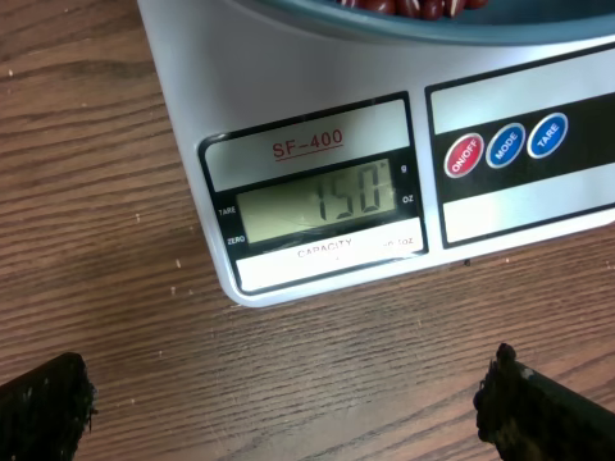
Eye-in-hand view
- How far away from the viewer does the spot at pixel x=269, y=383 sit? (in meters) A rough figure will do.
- 0.17 meters.
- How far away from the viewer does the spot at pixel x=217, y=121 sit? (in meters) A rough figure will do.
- 0.13 meters.
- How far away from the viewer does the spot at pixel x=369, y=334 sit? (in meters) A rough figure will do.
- 0.17 meters.
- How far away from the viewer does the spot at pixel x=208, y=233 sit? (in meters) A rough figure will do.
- 0.14 meters.
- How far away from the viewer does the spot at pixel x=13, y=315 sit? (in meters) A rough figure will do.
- 0.16 meters.
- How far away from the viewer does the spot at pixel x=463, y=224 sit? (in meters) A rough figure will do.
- 0.15 meters.
